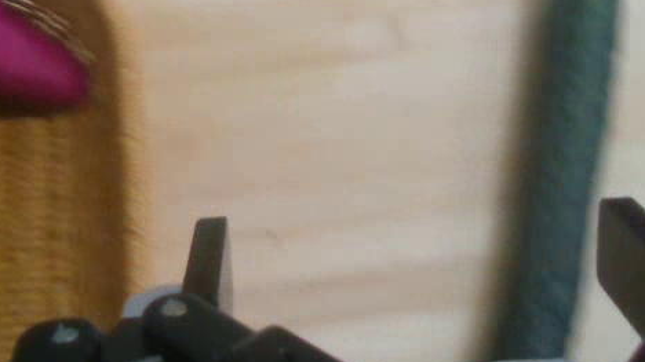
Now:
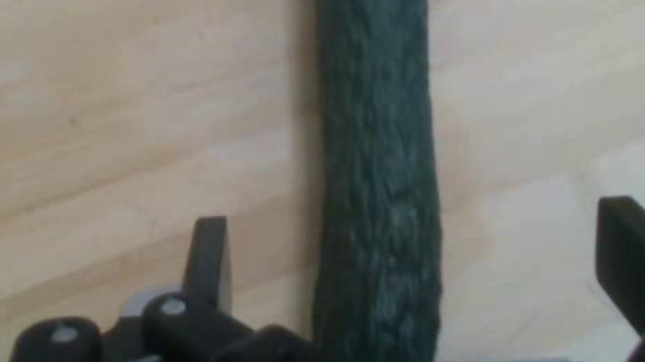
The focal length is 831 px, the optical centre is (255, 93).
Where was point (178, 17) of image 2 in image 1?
[427, 119]
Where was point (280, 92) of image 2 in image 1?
[490, 188]
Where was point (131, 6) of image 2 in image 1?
[397, 104]
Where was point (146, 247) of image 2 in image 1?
[389, 272]
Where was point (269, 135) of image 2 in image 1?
[478, 216]
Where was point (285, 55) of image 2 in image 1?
[498, 162]
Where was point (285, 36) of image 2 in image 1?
[500, 148]
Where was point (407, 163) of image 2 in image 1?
[575, 263]
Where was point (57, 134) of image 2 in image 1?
[339, 183]
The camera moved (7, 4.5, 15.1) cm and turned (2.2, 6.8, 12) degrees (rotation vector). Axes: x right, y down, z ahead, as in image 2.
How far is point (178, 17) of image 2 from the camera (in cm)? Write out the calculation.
Match in image 1: (427, 119)
Lens distortion: small
With the camera's turn undone = (427, 119) rotated by (-2.2, -6.8, -12) degrees = (332, 124)
Disparity in x = 332 - 178 = 154 px
Pixels from centre = 332 - 255 = 77 px
Depth = (focal length · move right - pixels from centre · move ahead) / disparity = (831 · 7 - 77 · 15.1) / 154 = (5817 - 1162.7) / 154 = 4654.3 / 154 = 30.2 cm
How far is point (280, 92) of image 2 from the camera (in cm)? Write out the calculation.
Match in image 1: (490, 188)
Lens distortion: small
With the camera's turn undone = (490, 188) rotated by (-2.2, -6.8, -12) degrees = (405, 178)
Disparity in x = 405 - 280 = 125 px
Pixels from centre = 405 - 255 = 150 px
Depth = (focal length · move right - pixels from centre · move ahead) / disparity = (831 · 7 - 150 · 15.1) / 125 = (5817 - 2265) / 125 = 3552 / 125 = 28.4 cm
